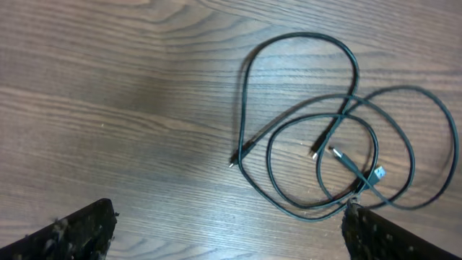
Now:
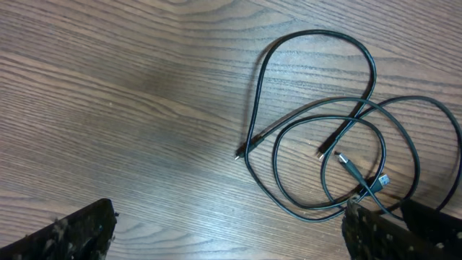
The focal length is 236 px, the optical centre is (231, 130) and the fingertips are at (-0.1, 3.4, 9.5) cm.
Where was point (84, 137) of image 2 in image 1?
[80, 160]
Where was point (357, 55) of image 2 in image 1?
[338, 53]
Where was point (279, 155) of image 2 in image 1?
[273, 158]
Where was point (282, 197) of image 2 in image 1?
[281, 199]
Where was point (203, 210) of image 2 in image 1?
[204, 220]
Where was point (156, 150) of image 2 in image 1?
[152, 166]
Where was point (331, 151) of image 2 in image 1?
[324, 149]
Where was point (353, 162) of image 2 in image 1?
[348, 156]
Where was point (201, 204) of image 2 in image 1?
[202, 214]
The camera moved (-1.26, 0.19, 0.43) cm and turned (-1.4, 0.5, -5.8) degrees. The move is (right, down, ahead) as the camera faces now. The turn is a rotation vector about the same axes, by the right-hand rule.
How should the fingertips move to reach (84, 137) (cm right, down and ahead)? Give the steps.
In image 1: (80, 160)
Lens distortion: small
Corrected for the turn = (80, 160) rotated by (1.4, -0.5, 5.8) degrees = (75, 139)
Disparity in x = 75 − 84 = -9 px, too small to triangulate
Depth ≈ 26.6 cm
Right of the camera ≈ -16.8 cm
Down from the camera ≈ 0.8 cm
Offset = (right, down, depth) − fingertips = (-16.8, 0.8, 26.6) − (-0.1, 3.4, 9.5) = (-16.7, -2.6, 17.1) cm
Between the fingers? no
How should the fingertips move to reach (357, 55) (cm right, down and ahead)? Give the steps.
In image 1: (338, 53)
Lens distortion: small
Corrected for the turn = (338, 53) rotated by (1.4, -0.5, 5.8) degrees = (344, 58)
Disparity in x = 344 − 357 = -13 px
Pixels from centre = 344 − 231 = 113 px
Depth = (focal length × move right − pixels from centre × move ahead) / disparity = (236 × (-1.26) − 113 × 0.43) / (-13) = (-297.36 − 48.59) / (-13) = -345.95 / (-13) = 26.6 cm
Right of the camera ≈ 14.4 cm
Down from the camera ≈ -8.6 cm
Offset = (right, down, depth) − fingertips = (14.4, -8.6, 26.6) − (-0.1, 3.4, 9.5) = (14.5, -12.0, 17.1) cm
Between the fingers? no
